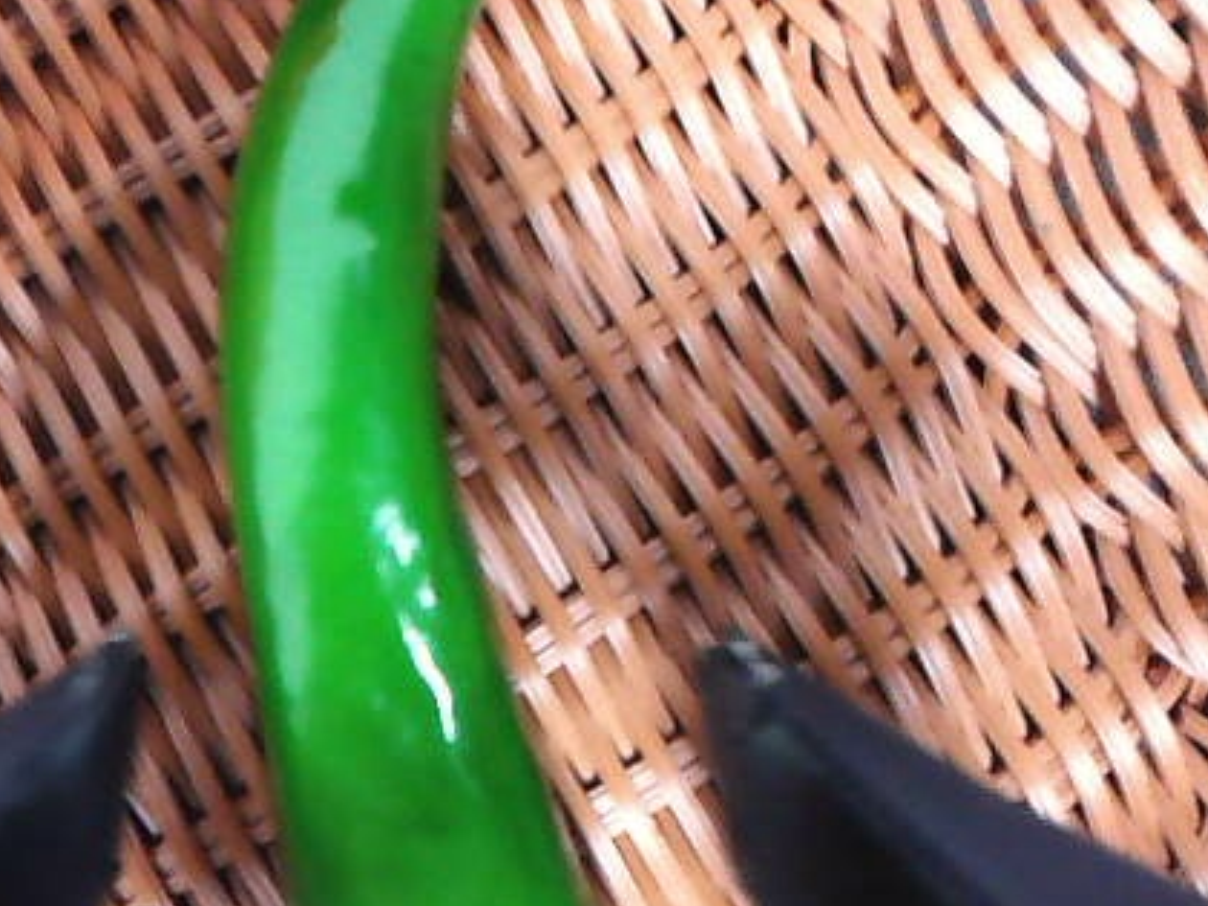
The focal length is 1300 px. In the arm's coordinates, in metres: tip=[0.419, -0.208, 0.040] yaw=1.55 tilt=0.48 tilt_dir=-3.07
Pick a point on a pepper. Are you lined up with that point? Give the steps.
Pepper: at (360, 556)
Going straight down, the gripper lands at: (423, 677)
Gap right in the picture ~ -0.005 m
Gap up in the picture ~ 0.012 m
Picture right, in the arm's axes = (cos(yaw), sin(yaw)) = (cos(1.55), sin(1.55)) = (0.021, 1.000)
Picture up, in the arm's axes = (-sin(yaw), cos(yaw)) = (-1.000, 0.021)
Move = gap right * picture right + gap up * picture up = -0.005 * (0.021, 1.000) + 0.012 * (-1.000, 0.021) = (-0.012, -0.005) m
Goal = tip + move = (0.419, -0.208) + (-0.012, -0.005) = (0.407, -0.213) m
Length of the move = sqrt((-0.012)**2 + (-0.005)**2) = 0.013 m
Lined up (within 0.02 m)? 0.013 < 0.02, so yes
